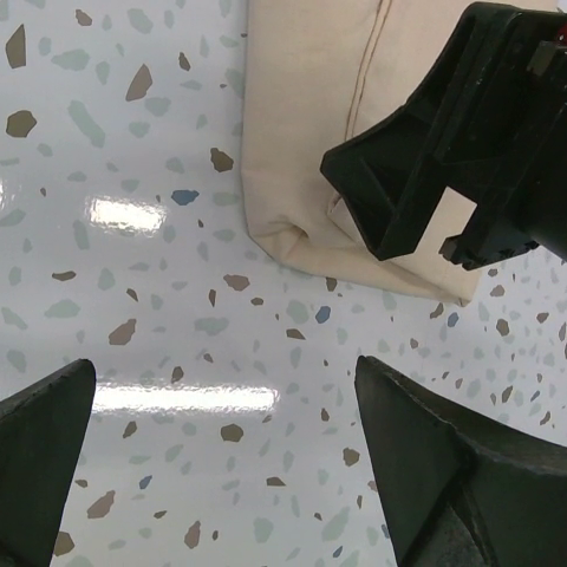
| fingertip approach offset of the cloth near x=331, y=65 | 237 mm. |
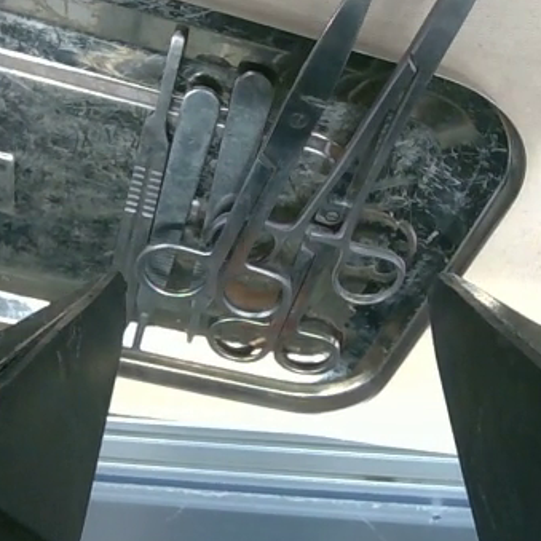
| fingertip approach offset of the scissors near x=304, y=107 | 53 mm. |
